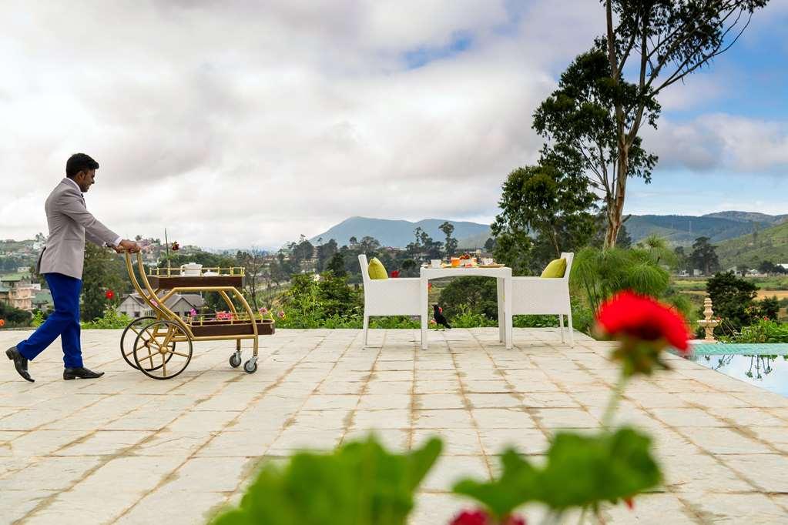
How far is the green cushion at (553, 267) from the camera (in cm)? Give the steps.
Edge pixels: (542, 272), (565, 272)
True span ~ 20.5 cm
Span in the image = 565 - 542 = 23 px
Focal length ~ 770 px
Depth = focal length * true span / span in the image = 770 * 20.5 / 23 = 686.3 cm
